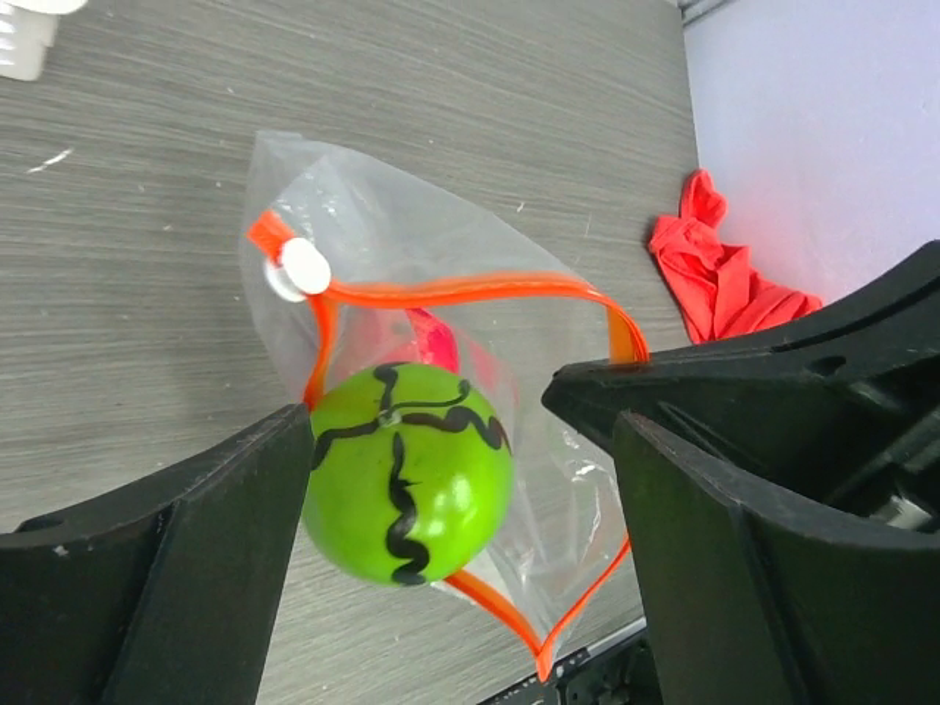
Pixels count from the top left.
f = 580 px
Query: need to line the fingers up with the light green toy melon, which way, left or right?
Result: Left, that's it.
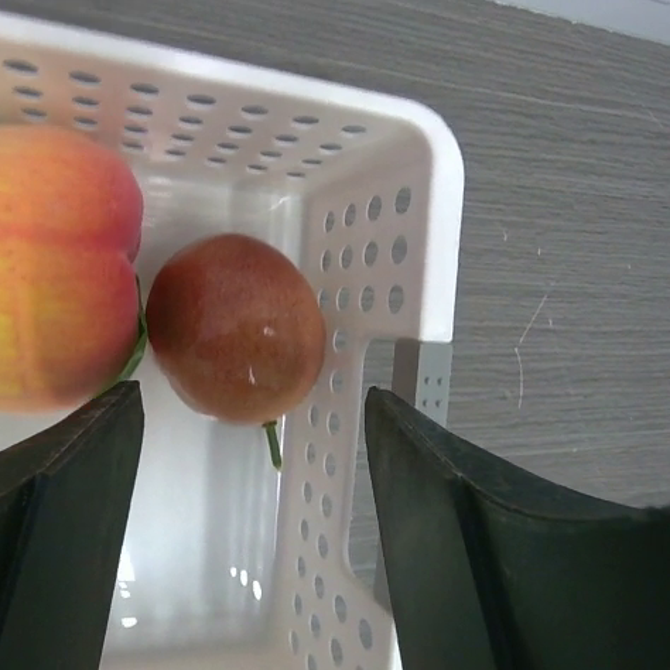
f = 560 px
Query: need to line the fingers up with the large peach-pink fruit at column 3, row 287, which way, left or right?
Result: Left, that's it.
